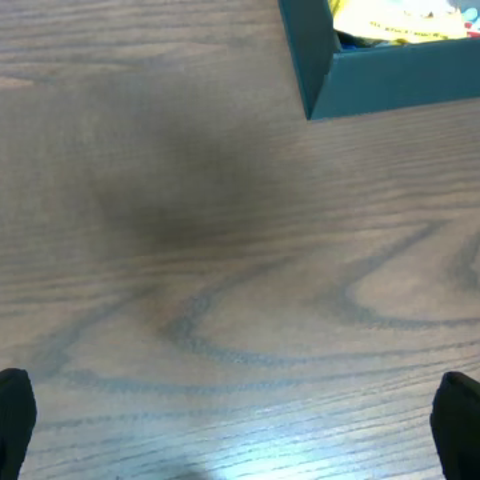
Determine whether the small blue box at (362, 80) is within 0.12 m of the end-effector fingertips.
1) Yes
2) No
2
